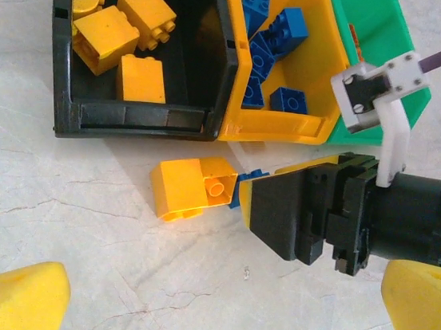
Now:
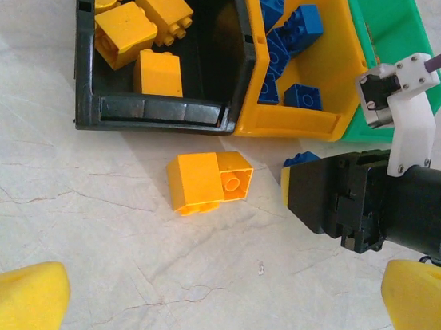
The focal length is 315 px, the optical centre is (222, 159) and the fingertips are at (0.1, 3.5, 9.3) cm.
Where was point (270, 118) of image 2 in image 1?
[254, 122]
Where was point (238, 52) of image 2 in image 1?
[220, 57]
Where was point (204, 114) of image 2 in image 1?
[187, 120]
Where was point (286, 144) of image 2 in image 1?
[272, 148]
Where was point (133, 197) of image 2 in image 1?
[116, 204]
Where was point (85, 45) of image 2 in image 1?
[62, 52]
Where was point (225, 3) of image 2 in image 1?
[208, 7]
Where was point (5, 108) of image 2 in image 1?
out of view
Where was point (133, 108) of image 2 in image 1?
[114, 115]
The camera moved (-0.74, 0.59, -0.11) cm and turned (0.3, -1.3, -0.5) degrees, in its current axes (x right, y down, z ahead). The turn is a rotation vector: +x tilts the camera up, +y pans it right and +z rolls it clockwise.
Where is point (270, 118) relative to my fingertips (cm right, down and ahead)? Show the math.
In image 1: (254, 122)
Lens distortion: small
With the camera's turn undone = (254, 122) rotated by (-0.3, 1.3, 0.5) degrees = (262, 124)
Shift in x = 262 - 270 = -8 px, too small to triangulate
Depth by eye: about 26.6 cm
Right of the camera = (x - centre x) * depth / focal length = (270 - 222) * 26.6 / 315 = 4.1 cm
Down from the camera = (y - centre y) * depth / focal length = (118 - 159) * 26.6 / 315 = -3.5 cm
Offset = (right, down, depth) - fingertips = (4.1, -3.5, 26.6) - (0.1, 3.5, 9.3) = (4.0, -7.0, 17.3) cm
Would the fingertips close on that exact spot? no
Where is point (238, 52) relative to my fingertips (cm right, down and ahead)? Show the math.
In image 1: (220, 57)
Lens distortion: small
With the camera's turn undone = (220, 57) rotated by (-0.3, 1.3, 0.5) degrees = (228, 59)
Shift in x = 228 - 238 = -10 px
Pixels from centre = 228 - 222 = 6 px
Depth = (focal length * move right - pixels from centre * move ahead) / shift = (315 * (-0.74) - 6 * (-0.11)) / (-10) = (-233.1 - (-0.66)) / (-10) = -232.44 / (-10) = 23.2 cm
Right of the camera = (x - centre x) * depth / focal length = (238 - 222) * 23.2 / 315 = 1.2 cm
Down from the camera = (y - centre y) * depth / focal length = (52 - 159) * 23.2 / 315 = -7.9 cm
Offset = (right, down, depth) - fingertips = (1.2, -7.9, 23.2) - (0.1, 3.5, 9.3) = (1.1, -11.4, 13.9) cm
Would the fingertips close on that exact spot? no
